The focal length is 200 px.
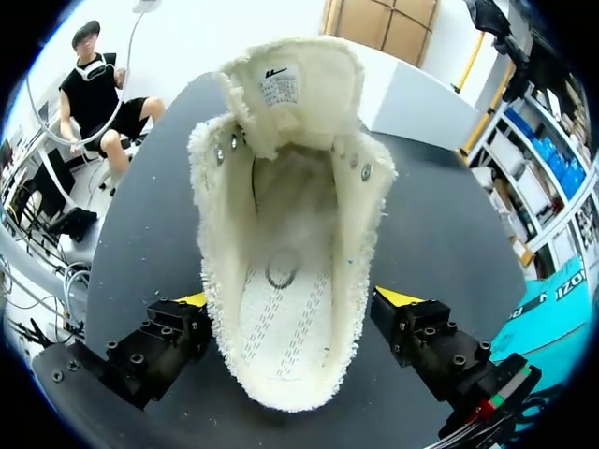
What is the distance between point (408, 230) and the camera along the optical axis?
0.634ft

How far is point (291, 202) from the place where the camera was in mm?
174

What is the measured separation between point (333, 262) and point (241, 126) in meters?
0.11

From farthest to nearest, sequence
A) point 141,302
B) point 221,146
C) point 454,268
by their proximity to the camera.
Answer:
point 454,268
point 141,302
point 221,146

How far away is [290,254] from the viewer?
14.7 centimetres

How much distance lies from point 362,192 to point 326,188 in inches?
3.79

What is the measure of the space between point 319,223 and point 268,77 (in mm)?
119

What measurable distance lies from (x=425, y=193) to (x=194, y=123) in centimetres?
36.1

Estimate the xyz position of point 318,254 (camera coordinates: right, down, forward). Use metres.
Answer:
(0.014, 0.025, 0.150)

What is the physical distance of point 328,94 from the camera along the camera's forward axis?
10.6cm

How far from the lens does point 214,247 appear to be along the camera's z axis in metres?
0.09

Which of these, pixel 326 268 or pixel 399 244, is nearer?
pixel 326 268

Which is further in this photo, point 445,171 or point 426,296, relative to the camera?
point 445,171

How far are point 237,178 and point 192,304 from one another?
0.242ft

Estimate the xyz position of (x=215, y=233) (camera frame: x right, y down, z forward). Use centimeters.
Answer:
(-3.9, 0.5, 8.5)

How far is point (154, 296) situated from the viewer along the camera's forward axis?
0.12 metres

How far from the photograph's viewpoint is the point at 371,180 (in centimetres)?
8.6

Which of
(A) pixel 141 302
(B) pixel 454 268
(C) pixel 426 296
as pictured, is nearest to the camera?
(A) pixel 141 302

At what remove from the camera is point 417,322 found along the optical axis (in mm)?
63

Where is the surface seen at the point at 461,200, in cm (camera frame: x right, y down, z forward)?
(27.6, -3.8, 25.5)

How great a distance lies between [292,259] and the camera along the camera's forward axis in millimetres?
145

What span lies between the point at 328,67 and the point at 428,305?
13.8 centimetres
